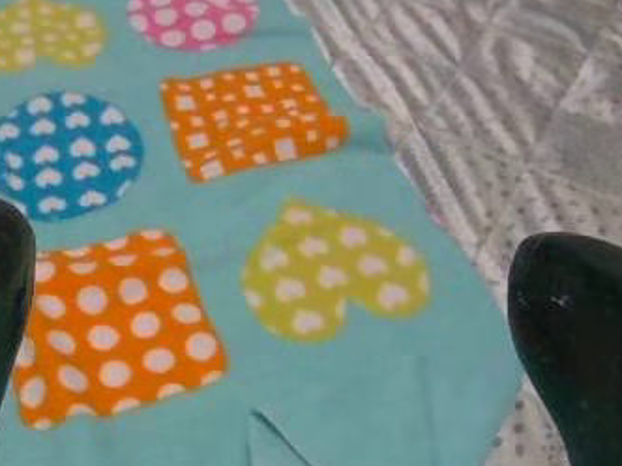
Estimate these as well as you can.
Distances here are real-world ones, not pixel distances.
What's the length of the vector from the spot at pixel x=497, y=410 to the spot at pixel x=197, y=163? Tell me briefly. My estimate is 270 mm.
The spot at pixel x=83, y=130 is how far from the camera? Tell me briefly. About 578 mm.
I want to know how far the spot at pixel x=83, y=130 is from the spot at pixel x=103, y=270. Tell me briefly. It's about 146 mm.
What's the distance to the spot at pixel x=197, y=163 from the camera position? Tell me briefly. I'd estimate 569 mm.
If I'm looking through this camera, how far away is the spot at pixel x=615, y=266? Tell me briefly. Close to 88 mm.
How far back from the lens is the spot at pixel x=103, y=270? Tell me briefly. The camera is 487 mm from the spot at pixel x=103, y=270.
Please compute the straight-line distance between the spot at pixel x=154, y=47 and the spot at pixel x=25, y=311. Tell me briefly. I'd say 592 mm.
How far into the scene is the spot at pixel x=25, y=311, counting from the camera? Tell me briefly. About 100 mm.
